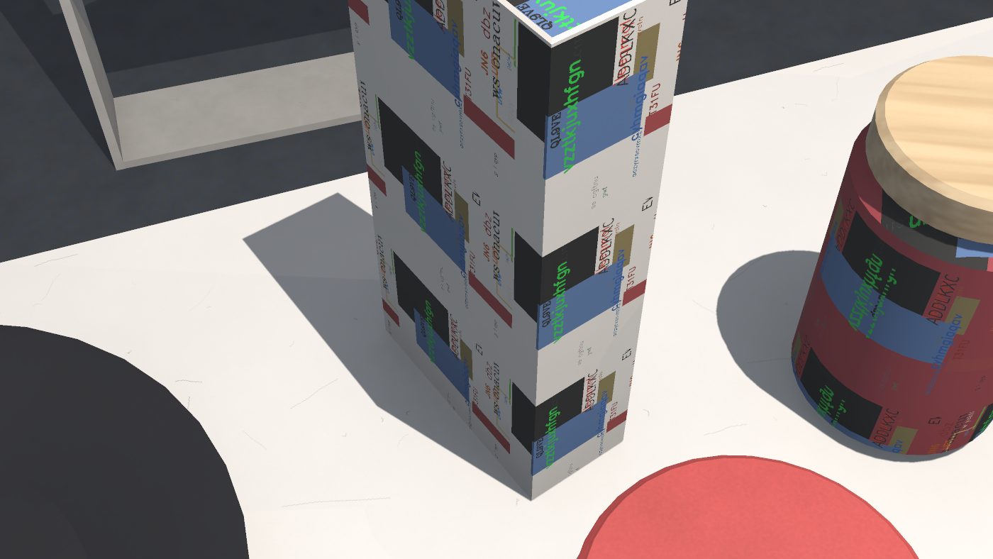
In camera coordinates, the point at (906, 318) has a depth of 32.3 cm.
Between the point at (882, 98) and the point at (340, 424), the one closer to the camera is the point at (882, 98).
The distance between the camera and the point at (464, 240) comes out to 31.1 cm.
